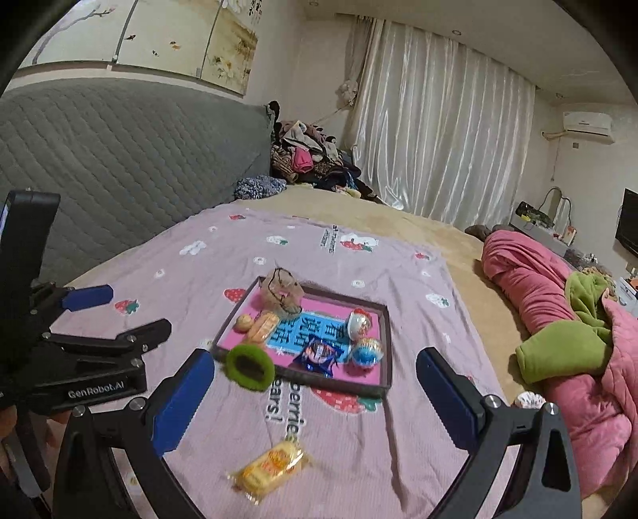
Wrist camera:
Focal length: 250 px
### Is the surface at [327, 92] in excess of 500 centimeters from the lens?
no

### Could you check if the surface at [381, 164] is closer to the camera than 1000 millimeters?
no

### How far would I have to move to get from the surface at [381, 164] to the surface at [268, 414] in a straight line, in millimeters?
2505 millimeters

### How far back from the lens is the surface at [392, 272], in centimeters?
71.3 centimeters

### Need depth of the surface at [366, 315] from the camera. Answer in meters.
0.464 meters

